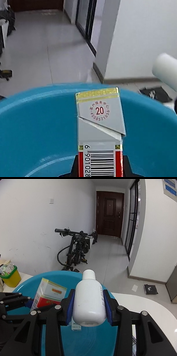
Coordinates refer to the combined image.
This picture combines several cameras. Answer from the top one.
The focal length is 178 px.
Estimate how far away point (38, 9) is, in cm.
306.0
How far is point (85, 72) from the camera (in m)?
1.722
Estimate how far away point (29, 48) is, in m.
1.931
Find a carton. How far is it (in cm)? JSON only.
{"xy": [101, 165], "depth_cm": 8.3}
